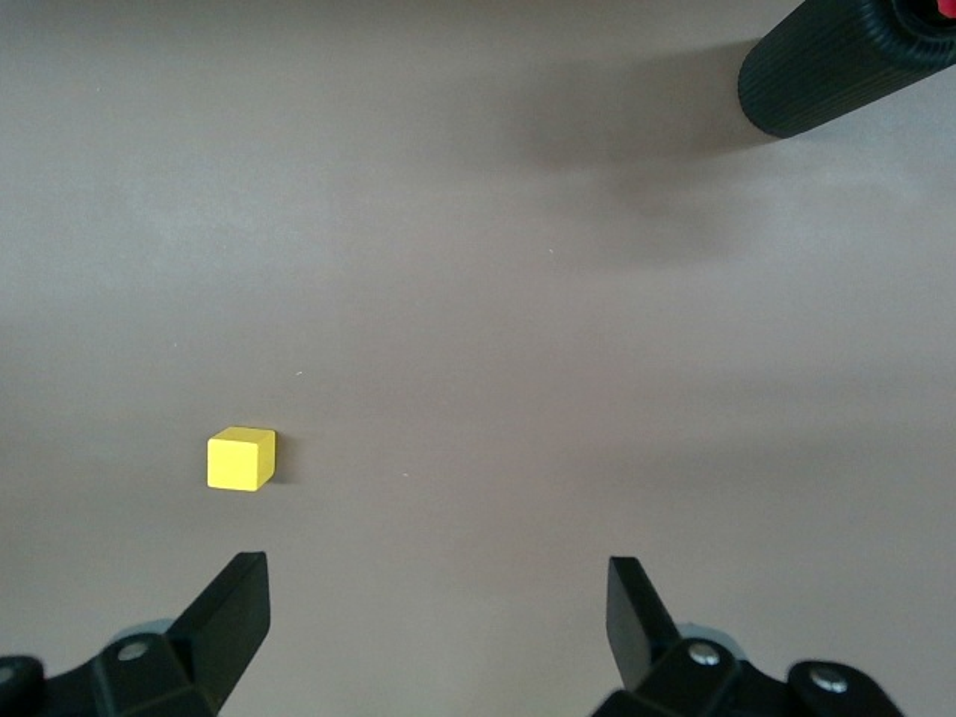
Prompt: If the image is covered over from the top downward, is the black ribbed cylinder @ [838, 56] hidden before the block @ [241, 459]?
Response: Yes.

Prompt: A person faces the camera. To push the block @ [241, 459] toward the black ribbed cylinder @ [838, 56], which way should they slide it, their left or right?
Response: Left.

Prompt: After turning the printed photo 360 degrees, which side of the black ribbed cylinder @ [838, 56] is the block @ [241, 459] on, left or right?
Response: Left.

